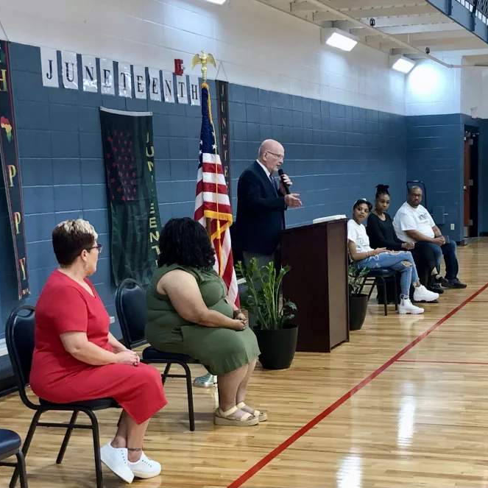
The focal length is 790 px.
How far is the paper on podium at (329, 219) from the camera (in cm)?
583.2
